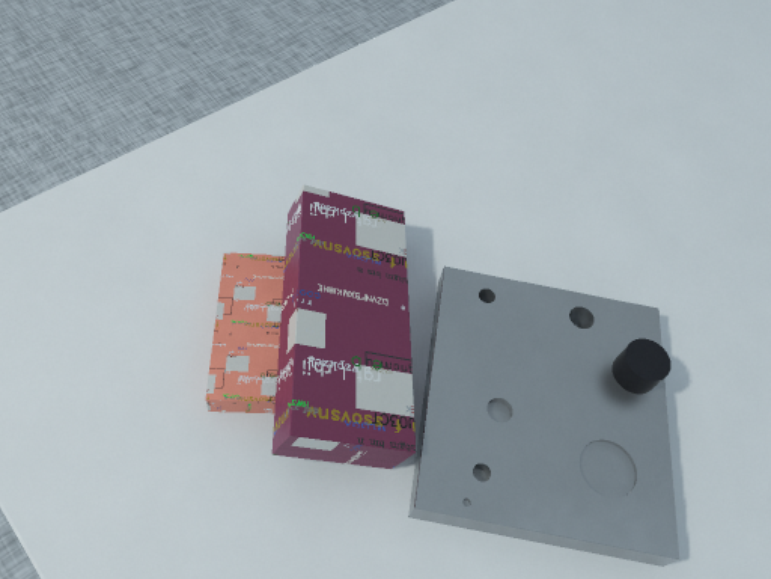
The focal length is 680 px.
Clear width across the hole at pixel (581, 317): 0.7 in
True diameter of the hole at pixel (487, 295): 0.5 in
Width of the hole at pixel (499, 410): 0.6 in
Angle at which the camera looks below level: 57 deg
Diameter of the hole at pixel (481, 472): 0.4 in
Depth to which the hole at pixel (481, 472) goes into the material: 0.4 in
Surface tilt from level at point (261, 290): 0 deg
